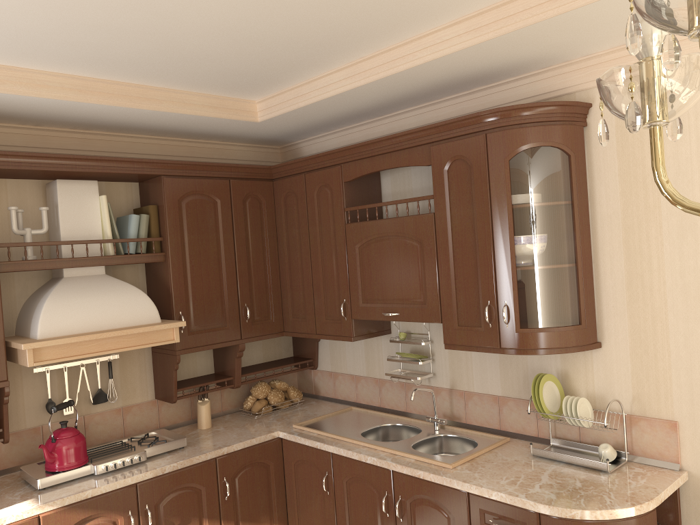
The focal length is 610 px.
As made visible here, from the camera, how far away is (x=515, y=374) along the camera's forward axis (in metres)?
2.87

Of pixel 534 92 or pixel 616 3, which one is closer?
pixel 616 3

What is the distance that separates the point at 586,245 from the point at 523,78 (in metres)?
0.80

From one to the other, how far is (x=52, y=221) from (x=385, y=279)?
1.68 metres

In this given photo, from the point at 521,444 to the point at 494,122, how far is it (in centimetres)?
145

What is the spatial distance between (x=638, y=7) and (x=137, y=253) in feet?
10.1

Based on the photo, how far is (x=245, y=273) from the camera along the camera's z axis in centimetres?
349

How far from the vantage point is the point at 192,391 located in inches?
140

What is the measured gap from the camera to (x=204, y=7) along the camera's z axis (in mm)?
1992

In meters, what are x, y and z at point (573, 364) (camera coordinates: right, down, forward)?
(0.98, 0.45, 2.65)

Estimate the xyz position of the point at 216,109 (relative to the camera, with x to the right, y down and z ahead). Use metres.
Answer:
(-0.68, -0.77, 3.07)

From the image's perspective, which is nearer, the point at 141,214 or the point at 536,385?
the point at 536,385

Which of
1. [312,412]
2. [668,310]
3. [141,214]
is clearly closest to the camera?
[668,310]

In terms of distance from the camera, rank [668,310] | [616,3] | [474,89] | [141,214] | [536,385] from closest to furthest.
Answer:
[616,3] → [668,310] → [536,385] → [474,89] → [141,214]

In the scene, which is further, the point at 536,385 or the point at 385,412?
the point at 385,412

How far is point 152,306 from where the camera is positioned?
10.0 ft

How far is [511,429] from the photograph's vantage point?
114 inches

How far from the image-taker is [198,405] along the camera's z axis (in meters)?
3.43

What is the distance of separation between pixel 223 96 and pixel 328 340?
1.63 meters

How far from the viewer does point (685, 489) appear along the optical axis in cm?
235

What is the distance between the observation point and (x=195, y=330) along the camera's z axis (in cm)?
328

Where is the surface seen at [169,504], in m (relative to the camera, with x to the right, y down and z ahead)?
(-0.84, 1.12, 2.82)

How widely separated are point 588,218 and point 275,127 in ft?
5.81
